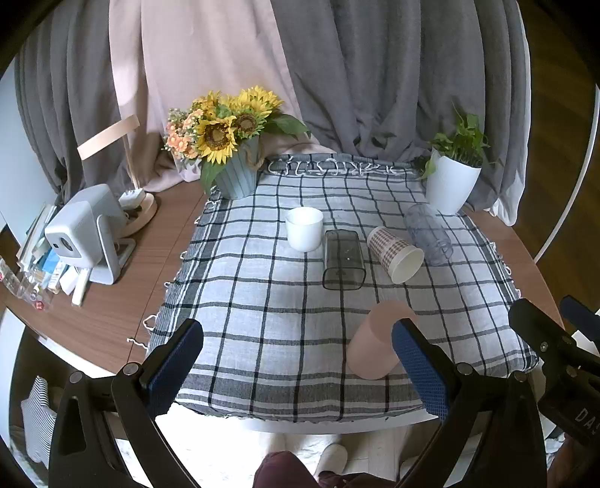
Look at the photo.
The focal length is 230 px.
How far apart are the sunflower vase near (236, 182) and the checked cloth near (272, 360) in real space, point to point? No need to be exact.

41 cm

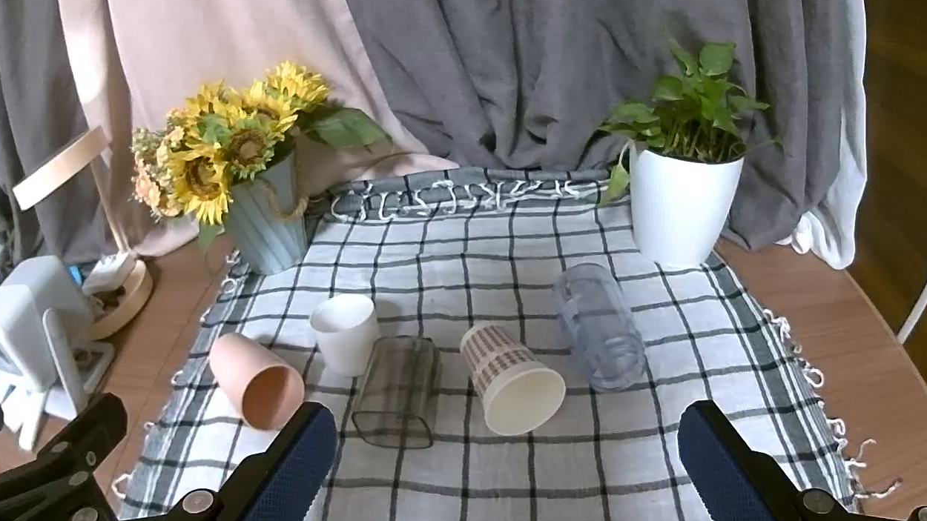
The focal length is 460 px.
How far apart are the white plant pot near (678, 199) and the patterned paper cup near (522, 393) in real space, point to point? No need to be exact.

28 cm

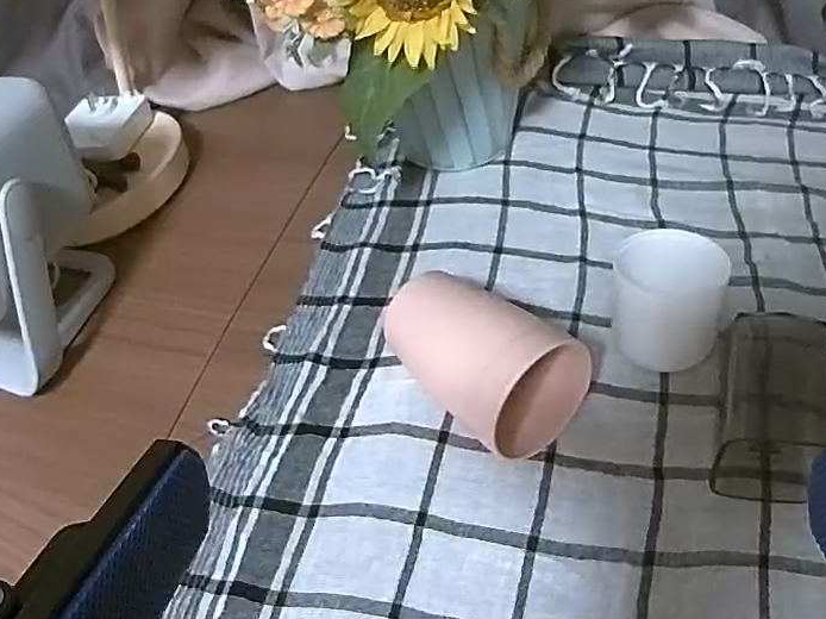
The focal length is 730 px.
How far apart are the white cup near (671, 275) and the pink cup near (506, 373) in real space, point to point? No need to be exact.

12 cm

